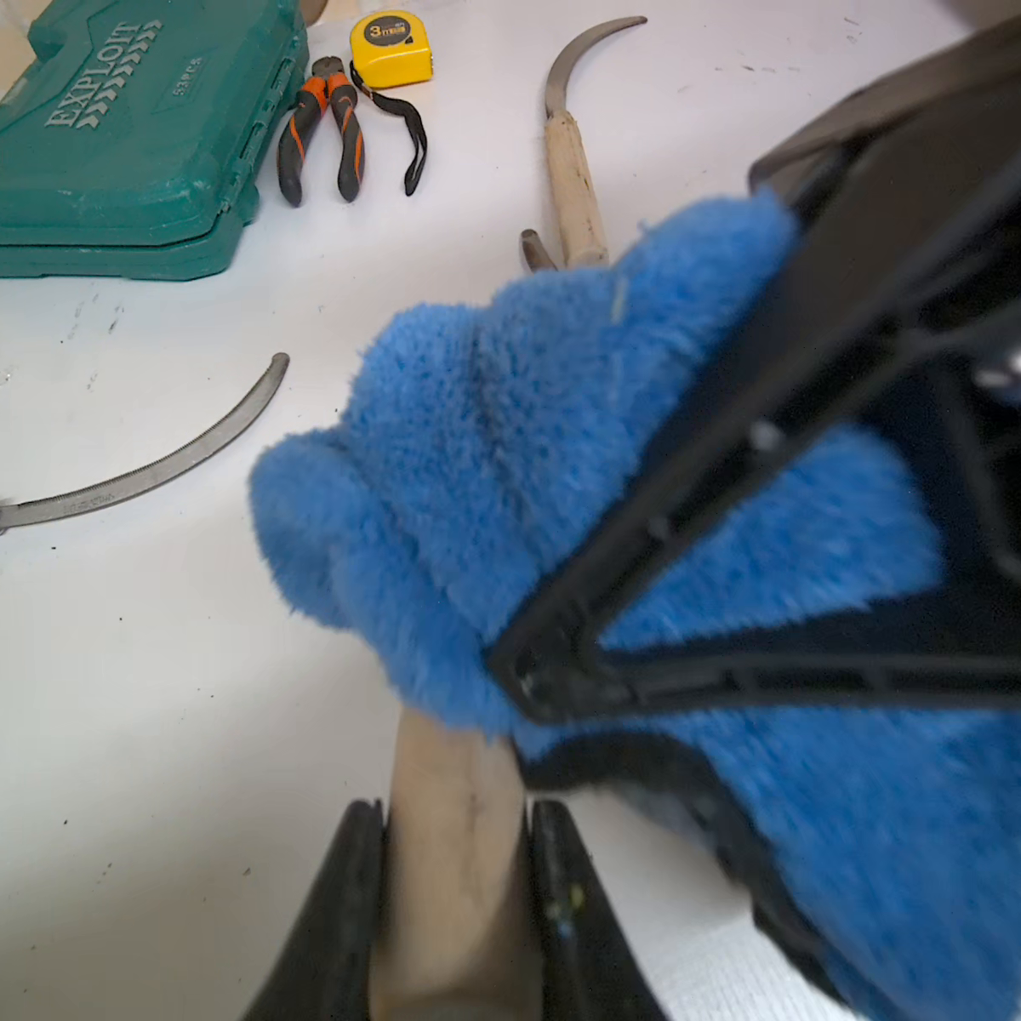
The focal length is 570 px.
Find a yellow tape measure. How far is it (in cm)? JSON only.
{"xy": [388, 37], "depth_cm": 41.3}
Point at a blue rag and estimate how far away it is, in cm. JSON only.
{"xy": [921, 817], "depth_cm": 8.3}
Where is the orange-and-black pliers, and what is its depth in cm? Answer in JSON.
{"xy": [326, 90], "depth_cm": 40.9}
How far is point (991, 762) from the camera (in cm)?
8.1
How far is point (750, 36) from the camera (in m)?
0.424
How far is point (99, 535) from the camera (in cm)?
27.9
